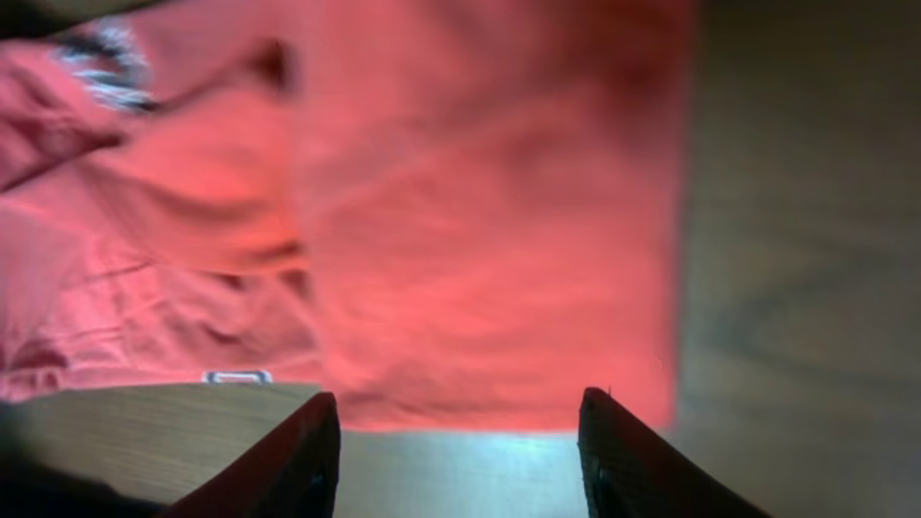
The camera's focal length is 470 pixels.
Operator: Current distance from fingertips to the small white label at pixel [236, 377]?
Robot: About 199 millimetres
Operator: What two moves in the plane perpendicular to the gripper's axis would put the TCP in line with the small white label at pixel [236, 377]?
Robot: 120 millimetres to the left, 93 millimetres down
